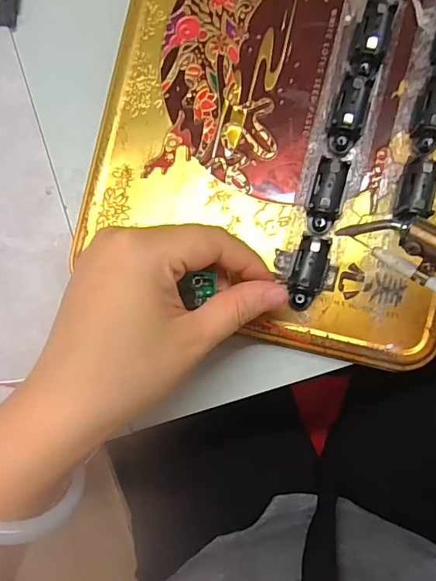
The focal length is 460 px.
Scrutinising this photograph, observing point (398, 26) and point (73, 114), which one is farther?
point (73, 114)

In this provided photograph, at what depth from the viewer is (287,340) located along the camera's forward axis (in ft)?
0.749

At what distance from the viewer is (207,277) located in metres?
0.204

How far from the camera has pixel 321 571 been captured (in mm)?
309

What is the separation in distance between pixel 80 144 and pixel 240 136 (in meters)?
0.094

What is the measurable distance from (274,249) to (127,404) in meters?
0.107

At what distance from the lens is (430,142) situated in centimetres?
21.9

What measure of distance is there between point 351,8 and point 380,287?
0.460 ft

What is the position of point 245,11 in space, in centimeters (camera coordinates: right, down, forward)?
(1.4, -14.1, 24.1)

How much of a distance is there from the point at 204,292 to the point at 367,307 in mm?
82

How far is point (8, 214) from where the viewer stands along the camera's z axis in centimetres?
26.3

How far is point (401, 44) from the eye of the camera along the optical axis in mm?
232

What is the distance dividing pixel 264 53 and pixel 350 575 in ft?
1.103

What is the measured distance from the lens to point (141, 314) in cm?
16.9

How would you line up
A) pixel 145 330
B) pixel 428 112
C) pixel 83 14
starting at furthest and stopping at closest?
pixel 83 14 → pixel 428 112 → pixel 145 330

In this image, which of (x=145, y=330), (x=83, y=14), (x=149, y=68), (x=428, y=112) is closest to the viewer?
(x=145, y=330)

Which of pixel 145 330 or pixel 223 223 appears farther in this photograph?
pixel 223 223

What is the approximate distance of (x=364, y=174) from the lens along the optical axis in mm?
228

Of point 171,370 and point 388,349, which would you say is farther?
point 388,349

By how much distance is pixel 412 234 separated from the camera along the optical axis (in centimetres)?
17.1

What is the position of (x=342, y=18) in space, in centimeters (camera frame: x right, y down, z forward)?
(6.2, -13.5, 23.5)

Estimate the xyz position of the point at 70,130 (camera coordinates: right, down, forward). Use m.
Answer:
(-0.084, -0.090, 0.267)
